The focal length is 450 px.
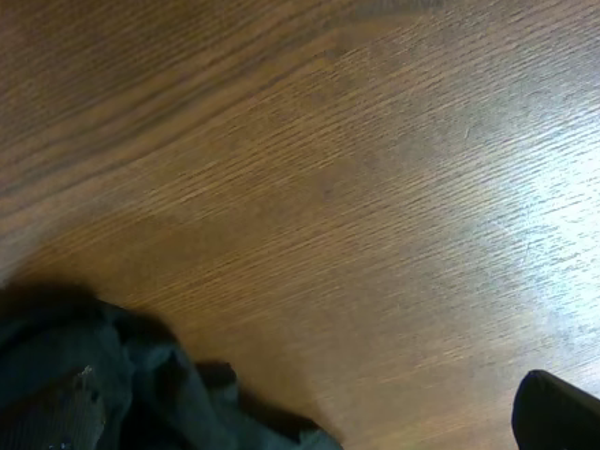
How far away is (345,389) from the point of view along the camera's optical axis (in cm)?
27.1

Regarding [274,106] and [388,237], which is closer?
[274,106]

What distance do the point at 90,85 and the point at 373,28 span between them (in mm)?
124

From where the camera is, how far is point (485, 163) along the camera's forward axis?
20.6cm

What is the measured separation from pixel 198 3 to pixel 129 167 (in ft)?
0.27

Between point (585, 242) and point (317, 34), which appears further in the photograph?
point (585, 242)

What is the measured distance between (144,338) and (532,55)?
0.784 feet

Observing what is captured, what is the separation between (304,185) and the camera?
0.21 metres

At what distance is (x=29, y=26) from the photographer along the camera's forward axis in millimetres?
186

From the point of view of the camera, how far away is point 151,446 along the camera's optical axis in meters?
0.25

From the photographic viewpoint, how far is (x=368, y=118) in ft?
0.65

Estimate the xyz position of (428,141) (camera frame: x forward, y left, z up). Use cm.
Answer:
(20.2, -5.9, 3.8)

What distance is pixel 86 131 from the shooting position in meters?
0.20

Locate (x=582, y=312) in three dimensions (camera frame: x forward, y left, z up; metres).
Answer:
(0.242, -0.158, -0.049)

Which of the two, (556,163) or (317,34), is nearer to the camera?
(317,34)

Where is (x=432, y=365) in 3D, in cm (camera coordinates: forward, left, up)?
(26.1, -7.9, -8.4)

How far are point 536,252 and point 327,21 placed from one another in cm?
15.4

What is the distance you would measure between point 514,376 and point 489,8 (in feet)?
0.68

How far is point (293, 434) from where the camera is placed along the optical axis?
0.29m

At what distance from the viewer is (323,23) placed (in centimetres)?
18.2

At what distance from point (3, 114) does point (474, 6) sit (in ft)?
0.69

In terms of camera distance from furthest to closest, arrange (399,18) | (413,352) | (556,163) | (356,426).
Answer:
(356,426)
(413,352)
(556,163)
(399,18)

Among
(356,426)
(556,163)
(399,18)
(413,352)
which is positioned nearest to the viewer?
(399,18)
